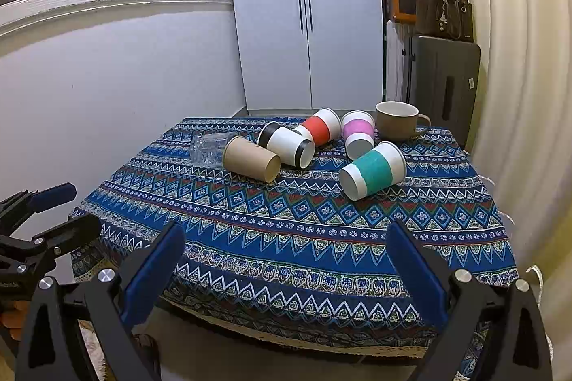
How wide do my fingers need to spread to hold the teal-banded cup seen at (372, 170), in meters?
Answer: 0.061 meters.
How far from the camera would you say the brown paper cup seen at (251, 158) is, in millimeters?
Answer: 412 millimeters.
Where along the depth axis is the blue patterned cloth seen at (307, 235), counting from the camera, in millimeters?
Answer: 317 millimeters.
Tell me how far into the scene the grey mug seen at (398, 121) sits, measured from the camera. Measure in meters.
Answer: 0.470 meters.
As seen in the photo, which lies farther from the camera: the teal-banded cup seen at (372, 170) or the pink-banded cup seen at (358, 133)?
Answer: The pink-banded cup.
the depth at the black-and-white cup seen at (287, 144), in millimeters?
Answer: 437 millimeters.
